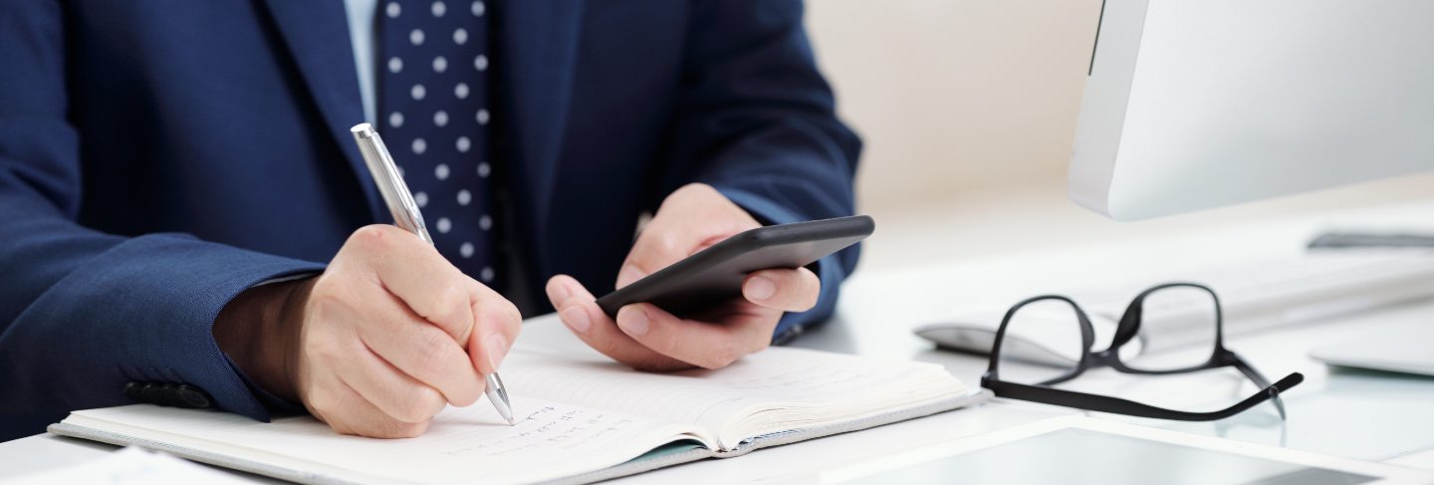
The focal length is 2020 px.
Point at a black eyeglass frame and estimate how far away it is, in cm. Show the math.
Pixel: (1121, 366)
Endpoints: (993, 358), (1303, 374)
Span in pixels = √((1303 - 993)² + (374 - 358)²) = 310 px
Physical span ≈ 14.3 cm
Depth = focal length · physical span / span in pixels = 2020 · 14.3 / 310 = 93.2 cm
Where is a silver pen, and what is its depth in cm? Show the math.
Pixel: (412, 224)
Endpoints: (360, 123), (515, 422)
Span in pixels = √((515 - 360)² + (422 - 123)²) = 337 px
Physical span ≈ 13.9 cm
Depth = focal length · physical span / span in pixels = 2020 · 13.9 / 337 = 83.3 cm
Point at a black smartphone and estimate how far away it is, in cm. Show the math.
Pixel: (736, 264)
Endpoints: (603, 310), (873, 221)
Span in pixels = √((873 - 603)² + (310 - 221)²) = 284 px
Physical span ≈ 12.2 cm
Depth = focal length · physical span / span in pixels = 2020 · 12.2 / 284 = 86.8 cm
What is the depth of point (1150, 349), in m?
1.047
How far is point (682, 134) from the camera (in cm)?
135.7
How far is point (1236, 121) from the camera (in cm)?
95.0
